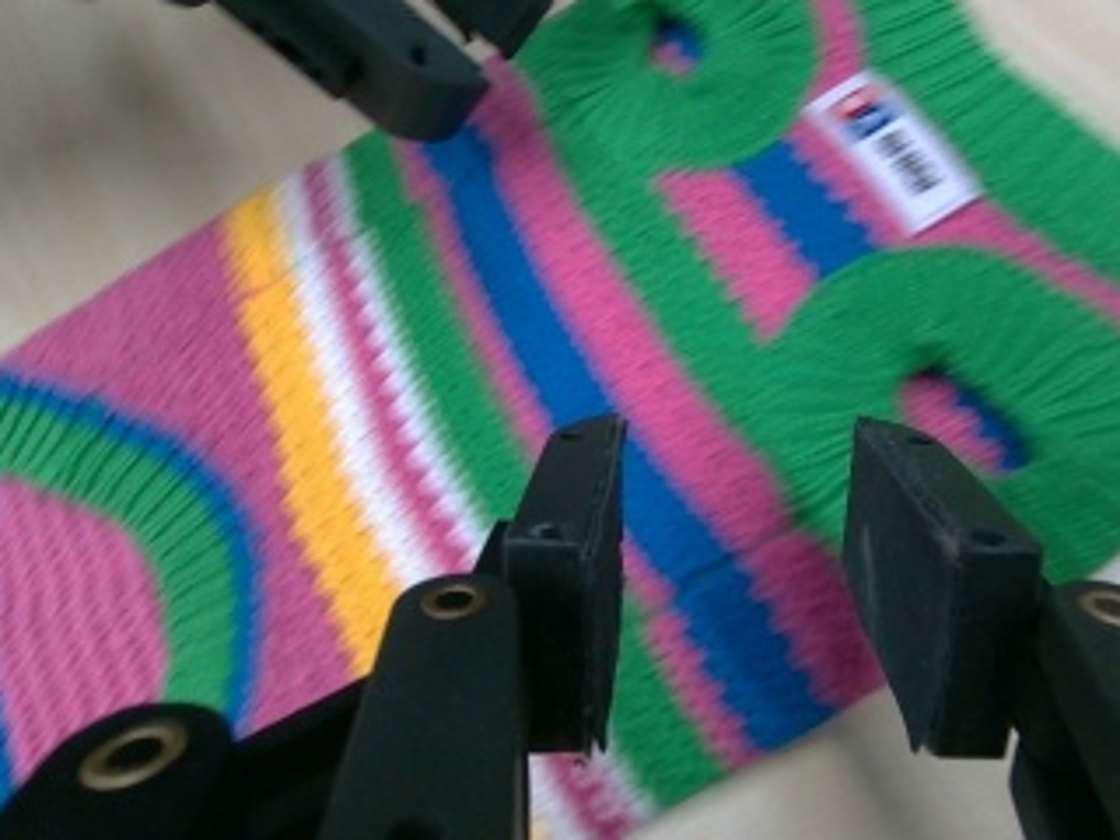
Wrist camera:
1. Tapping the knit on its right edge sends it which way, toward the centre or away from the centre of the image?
away from the centre
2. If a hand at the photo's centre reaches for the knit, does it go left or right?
left
